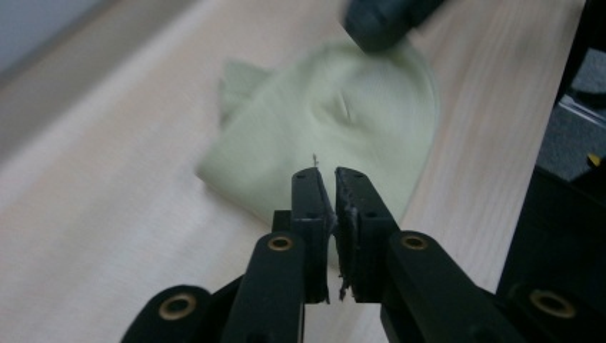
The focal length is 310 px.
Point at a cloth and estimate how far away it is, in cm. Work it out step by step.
Pixel: (333, 112)
Opposite edges: (222, 133), (435, 129)
Size in pixels = √((435 - 222)² + (133 - 129)²) = 213 px
Real size ≈ 9.6 cm
Distance from the camera = focal length · real size / size in pixels = 310 · 9.6 / 213 = 14.0 cm
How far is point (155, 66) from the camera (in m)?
0.156
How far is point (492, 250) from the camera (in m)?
0.143
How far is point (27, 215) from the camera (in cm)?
12.8
